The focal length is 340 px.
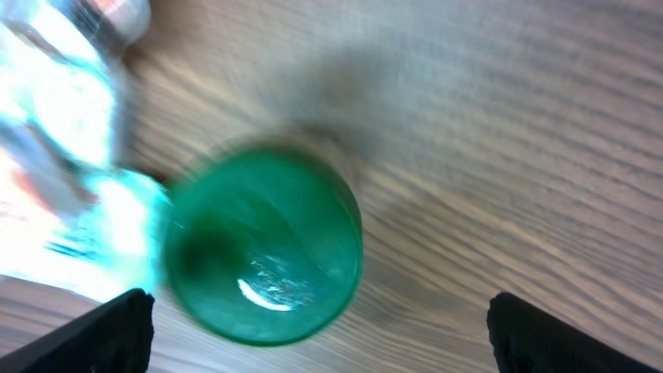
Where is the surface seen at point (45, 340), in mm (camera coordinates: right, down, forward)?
(-56, 30, 65)

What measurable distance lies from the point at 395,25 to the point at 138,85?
0.135m

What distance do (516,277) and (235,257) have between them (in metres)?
0.165

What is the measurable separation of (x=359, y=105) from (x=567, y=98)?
0.339 feet

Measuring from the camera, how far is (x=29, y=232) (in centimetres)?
13.4

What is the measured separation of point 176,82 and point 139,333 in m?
0.129

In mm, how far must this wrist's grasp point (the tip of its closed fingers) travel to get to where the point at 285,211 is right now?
30

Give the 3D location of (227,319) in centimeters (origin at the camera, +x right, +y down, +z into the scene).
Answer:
(-3.3, 4.4, 10.9)

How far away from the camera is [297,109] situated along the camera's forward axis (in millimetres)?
174

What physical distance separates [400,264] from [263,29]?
145 mm

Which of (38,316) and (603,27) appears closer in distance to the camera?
(603,27)

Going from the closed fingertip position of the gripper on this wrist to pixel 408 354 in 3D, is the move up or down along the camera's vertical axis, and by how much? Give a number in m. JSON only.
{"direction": "down", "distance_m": 0.070}

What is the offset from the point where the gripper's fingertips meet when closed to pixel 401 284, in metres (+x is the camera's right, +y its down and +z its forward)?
(0.043, 0.023, 0.101)

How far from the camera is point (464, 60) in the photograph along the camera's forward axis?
165 mm

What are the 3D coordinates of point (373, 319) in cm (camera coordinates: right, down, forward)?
(2.7, 8.1, 20.2)

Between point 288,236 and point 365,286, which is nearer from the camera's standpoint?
point 288,236

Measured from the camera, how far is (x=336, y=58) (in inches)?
6.58

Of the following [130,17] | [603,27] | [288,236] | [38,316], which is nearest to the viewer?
[288,236]

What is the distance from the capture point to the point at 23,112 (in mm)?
146

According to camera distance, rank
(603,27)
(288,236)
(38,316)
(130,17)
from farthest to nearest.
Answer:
(38,316)
(603,27)
(130,17)
(288,236)

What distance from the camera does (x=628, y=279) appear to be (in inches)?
7.40

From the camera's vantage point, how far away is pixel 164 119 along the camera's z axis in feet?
0.586

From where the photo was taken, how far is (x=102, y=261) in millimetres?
169

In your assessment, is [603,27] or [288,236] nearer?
[288,236]

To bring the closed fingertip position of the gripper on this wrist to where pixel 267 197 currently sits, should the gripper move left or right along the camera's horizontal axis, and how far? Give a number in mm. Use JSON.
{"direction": "left", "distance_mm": 18}

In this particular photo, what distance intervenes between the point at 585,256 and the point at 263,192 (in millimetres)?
189

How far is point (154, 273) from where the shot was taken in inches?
7.49
